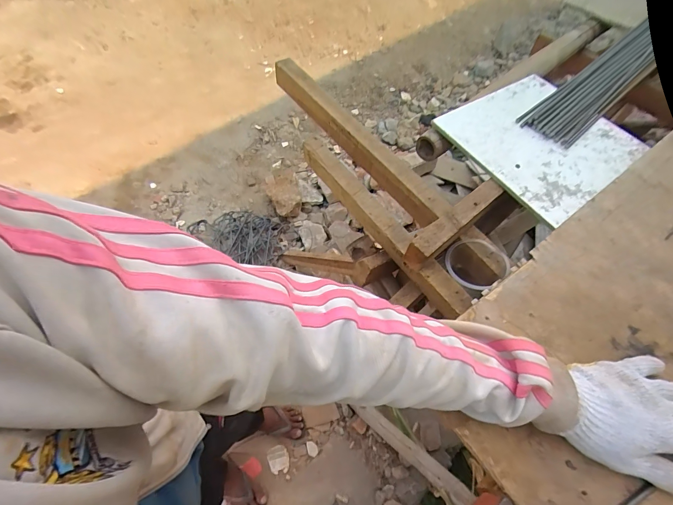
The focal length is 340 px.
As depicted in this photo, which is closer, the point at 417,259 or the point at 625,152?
the point at 417,259

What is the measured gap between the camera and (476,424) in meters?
0.358

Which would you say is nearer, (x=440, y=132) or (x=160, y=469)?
(x=160, y=469)

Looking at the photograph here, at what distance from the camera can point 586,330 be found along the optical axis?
0.416 metres

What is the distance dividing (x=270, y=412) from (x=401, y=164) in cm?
100.4

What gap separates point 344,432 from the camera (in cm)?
123.0

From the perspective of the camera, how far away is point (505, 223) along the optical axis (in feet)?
4.825

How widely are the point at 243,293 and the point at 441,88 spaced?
2625 mm

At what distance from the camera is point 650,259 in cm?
46.5

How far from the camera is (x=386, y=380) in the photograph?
0.275 m

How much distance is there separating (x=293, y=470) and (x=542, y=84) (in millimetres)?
1316

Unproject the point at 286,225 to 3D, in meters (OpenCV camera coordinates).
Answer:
(-0.238, -0.130, 1.613)

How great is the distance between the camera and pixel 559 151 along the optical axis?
58.9 centimetres

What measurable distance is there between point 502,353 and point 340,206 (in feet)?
4.688

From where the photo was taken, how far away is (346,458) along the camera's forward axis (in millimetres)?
1193

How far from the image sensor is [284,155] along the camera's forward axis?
194.6 cm

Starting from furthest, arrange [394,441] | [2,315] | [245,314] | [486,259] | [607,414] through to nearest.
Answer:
[394,441]
[486,259]
[607,414]
[245,314]
[2,315]

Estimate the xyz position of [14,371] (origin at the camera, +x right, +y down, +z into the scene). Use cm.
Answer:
(-13.2, 4.9, 13.8)

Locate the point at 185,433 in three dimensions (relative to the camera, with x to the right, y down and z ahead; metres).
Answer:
(-0.209, 0.250, 0.468)

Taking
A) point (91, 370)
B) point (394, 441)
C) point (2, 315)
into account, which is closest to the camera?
point (2, 315)

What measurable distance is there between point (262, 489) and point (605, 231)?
1.218m

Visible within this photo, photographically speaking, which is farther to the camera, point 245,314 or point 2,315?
point 245,314

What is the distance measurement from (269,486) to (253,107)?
85.87 inches
